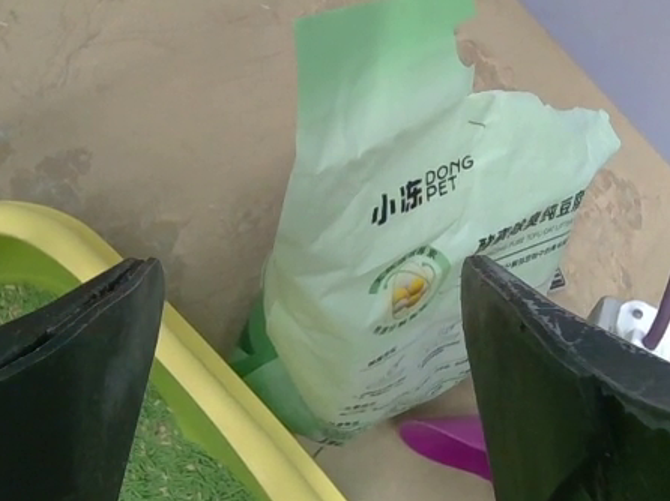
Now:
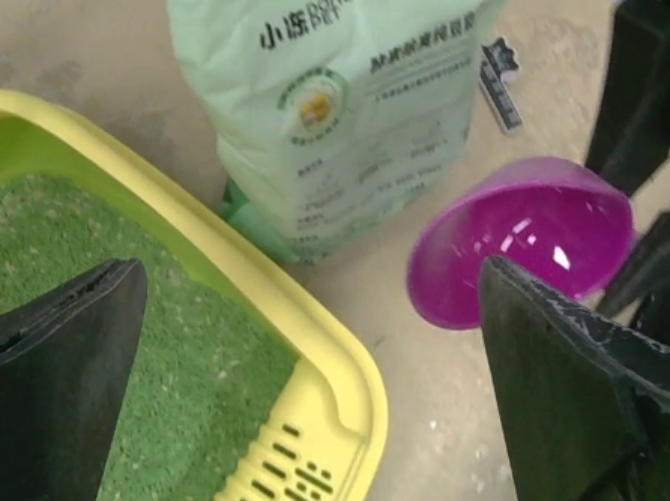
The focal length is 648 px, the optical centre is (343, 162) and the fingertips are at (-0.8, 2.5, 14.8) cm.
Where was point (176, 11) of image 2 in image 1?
[300, 182]
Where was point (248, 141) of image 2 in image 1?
[323, 326]
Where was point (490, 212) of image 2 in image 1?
out of view
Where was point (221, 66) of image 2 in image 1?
[326, 246]
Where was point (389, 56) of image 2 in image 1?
[497, 236]
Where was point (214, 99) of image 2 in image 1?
[304, 281]
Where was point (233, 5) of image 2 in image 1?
[358, 174]
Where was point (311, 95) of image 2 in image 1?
[409, 278]
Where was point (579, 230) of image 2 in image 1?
out of view
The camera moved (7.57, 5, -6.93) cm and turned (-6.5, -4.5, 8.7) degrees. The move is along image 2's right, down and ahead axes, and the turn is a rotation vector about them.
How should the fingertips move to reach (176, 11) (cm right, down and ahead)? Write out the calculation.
Match in image 1: (300, 182)
Lens distortion: small
Corrected for the turn = (300, 182) rotated by (6.5, 4.5, -8.7) degrees = (349, 111)
Shift in x = 349 − 176 = 173 px
Pixels from centre = 349 − 343 = 6 px
Depth = (focal length × move right − pixels from centre × move ahead) ÷ shift = (648 × 7.57 − 6 × (-6.93)) ÷ 173 = (4905.36 − (-41.58)) ÷ 173 = 4946.94 ÷ 173 = 28.6 cm
Right of the camera = (x − centre x) × depth ÷ focal length = (176 − 343) × 28.6 ÷ 648 = -7.4 cm
Down from the camera = (y − centre y) × depth ÷ focal length = (11 − 162) × 28.6 ÷ 648 = -6.7 cm
From the fingertips = (right, down, depth) − fingertips = (-7.4, -6.7, 28.6) − (-0.8, 2.5, 14.8) = (-6.6, -9.2, 13.8) cm
Is that point where the fingertips would close? no
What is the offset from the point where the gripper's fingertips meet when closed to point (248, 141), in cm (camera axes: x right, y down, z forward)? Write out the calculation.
Match in image 1: (323, 326)
Lens distortion: small
Corrected for the turn = (323, 326) rotated by (6.5, 4.5, -8.7) degrees = (393, 247)
Shift in x = 393 − 248 = 145 px
Pixels from centre = 393 − 343 = 50 px
Depth = (focal length × move right − pixels from centre × move ahead) ÷ shift = (648 × 7.57 − 50 × (-6.93)) ÷ 145 = (4905.36 − (-346.5)) ÷ 145 = 5251.86 ÷ 145 = 36.2 cm
Right of the camera = (x − centre x) × depth ÷ focal length = (248 − 343) × 36.2 ÷ 648 = -5.3 cm
Down from the camera = (y − centre y) × depth ÷ focal length = (141 − 162) × 36.2 ÷ 648 = -1.2 cm
From the fingertips = (right, down, depth) − fingertips = (-5.3, -1.2, 36.2) − (-0.8, 2.5, 14.8) = (-4.5, -3.7, 21.4) cm
Is that point where the fingertips would close? no
